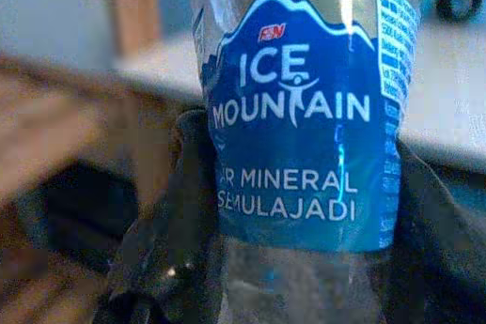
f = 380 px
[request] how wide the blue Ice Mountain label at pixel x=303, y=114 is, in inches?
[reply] 1.3 in
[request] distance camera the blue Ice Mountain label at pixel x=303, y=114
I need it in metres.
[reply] 0.058 m
